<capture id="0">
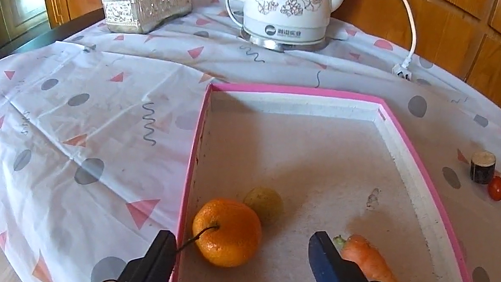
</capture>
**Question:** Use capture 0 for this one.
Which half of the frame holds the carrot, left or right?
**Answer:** right

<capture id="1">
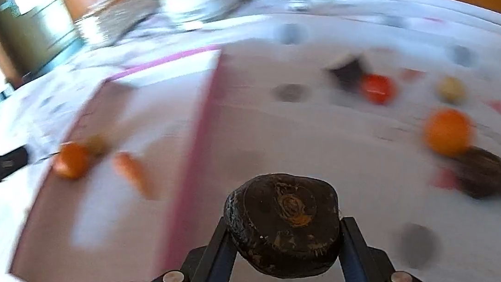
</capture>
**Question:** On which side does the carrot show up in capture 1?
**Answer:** left

